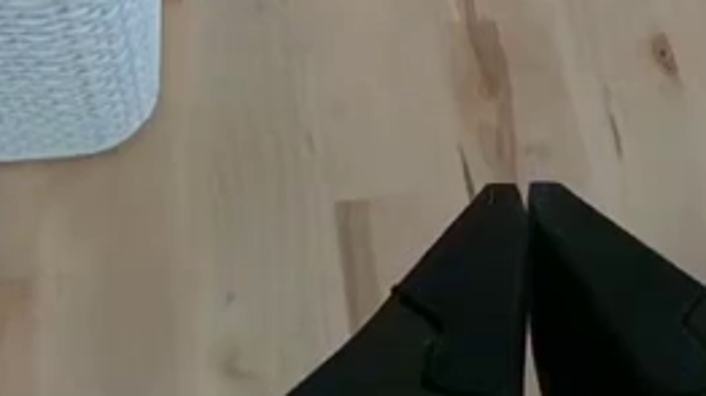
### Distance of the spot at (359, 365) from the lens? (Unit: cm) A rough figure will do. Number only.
7

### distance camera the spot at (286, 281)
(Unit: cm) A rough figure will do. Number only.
27

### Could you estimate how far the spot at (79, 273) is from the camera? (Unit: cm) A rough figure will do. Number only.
27

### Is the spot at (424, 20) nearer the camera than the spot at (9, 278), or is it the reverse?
spot at (9, 278)

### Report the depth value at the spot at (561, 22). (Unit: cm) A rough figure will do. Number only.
31

